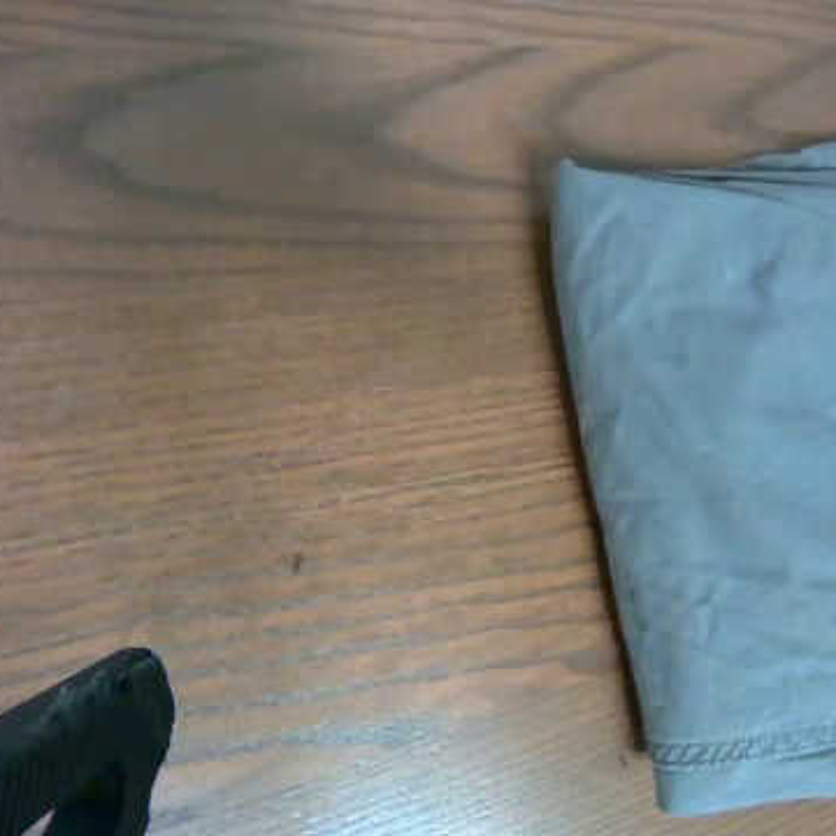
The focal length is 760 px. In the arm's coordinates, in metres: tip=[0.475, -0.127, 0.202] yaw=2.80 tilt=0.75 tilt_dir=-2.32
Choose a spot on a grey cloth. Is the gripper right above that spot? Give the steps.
Grey cloth: pixel (813, 347)
Spot straight below the gripper: (335, 615)
Gap right in the picture ≈ 0.221 m
Gap up in the picture ≈ 0.128 m
Picture right, in the arm's axes = (cos(yaw), sin(yaw)) = (cos(2.80), sin(2.80)) = (-0.942, 0.335)
Picture up, in the arm's axes = (-sin(yaw), cos(yaw)) = (-0.335, -0.942)
Move = gap right × picture right + gap up × picture up = 0.221 × (-0.942, 0.335) + 0.128 × (-0.335, -0.942) = (-0.251, -0.047) m
New position = tip + move = (0.475, -0.127) + (-0.251, -0.047) = (0.224, -0.174) m
Distance to move = √((-0.251)² + (-0.047)²) = 0.255 m
Lined up (within 0.02 m)? 0.255 ≥ 0.02, so no
